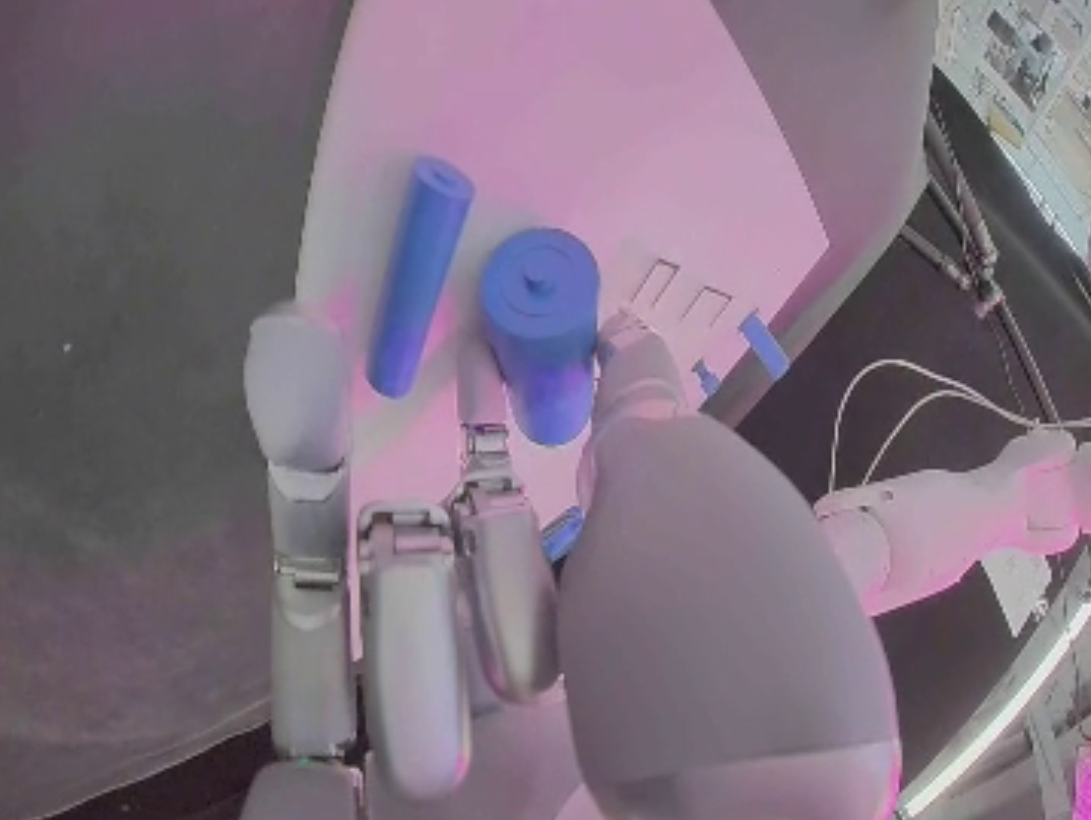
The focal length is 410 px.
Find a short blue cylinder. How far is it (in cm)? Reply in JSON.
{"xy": [437, 205], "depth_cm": 7.3}
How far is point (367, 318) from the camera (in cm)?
9.7
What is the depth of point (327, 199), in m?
0.069
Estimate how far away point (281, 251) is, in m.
0.074
